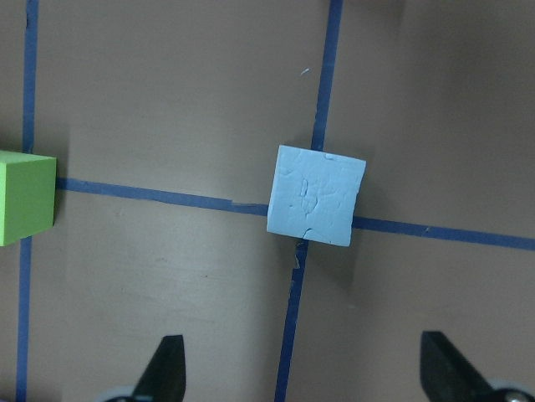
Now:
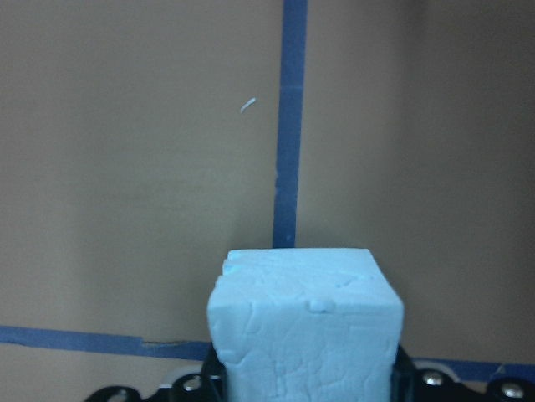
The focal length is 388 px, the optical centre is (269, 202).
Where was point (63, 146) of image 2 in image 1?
[200, 87]
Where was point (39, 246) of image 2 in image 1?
[179, 143]
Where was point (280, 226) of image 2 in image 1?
[315, 140]
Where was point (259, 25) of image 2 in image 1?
[314, 30]
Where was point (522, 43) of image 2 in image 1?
[448, 51]
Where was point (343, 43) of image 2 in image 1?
[357, 44]
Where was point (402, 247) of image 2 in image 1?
[380, 156]
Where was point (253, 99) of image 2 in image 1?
[308, 68]
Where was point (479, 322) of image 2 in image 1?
[418, 200]
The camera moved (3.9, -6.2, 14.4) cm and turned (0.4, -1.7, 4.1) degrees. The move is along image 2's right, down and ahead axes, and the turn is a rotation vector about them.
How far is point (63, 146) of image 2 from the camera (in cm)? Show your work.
Same point in image 1: (200, 87)
Lens distortion: small
Without the rotation = (200, 87) rotated by (-0.4, 1.7, -4.1) degrees = (204, 95)
Shift in x = 204 - 63 = 141 px
Pixels from centre = 204 - 269 = -65 px
Depth = (focal length * move right - pixels from centre * move ahead) / shift = (388 * 3.9 - (-65) * 14.4) / 141 = (1513.2 - (-936)) / 141 = 2449.2 / 141 = 17.4 cm
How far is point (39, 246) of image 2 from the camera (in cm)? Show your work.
Same point in image 1: (179, 143)
Lens distortion: small
Without the rotation = (179, 143) rotated by (-0.4, 1.7, -4.1) degrees = (187, 152)
Shift in x = 187 - 39 = 148 px
Pixels from centre = 187 - 269 = -82 px
Depth = (focal length * move right - pixels from centre * move ahead) / shift = (388 * 3.9 - (-82) * 14.4) / 148 = (1513.2 - (-1180.8)) / 148 = 2694 / 148 = 18.2 cm
